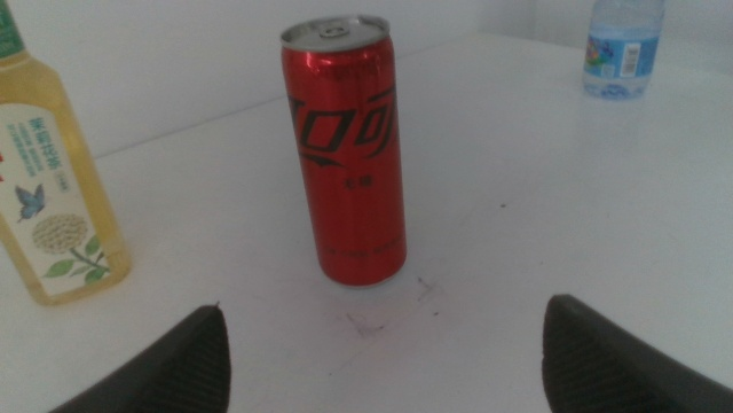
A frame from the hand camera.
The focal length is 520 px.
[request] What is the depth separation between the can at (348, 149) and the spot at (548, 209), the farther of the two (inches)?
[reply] 4.6 inches
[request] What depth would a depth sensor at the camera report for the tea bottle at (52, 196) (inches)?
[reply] 11.7 inches
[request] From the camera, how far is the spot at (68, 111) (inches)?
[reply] 11.5 inches
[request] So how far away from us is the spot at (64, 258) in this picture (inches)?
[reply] 12.5 inches
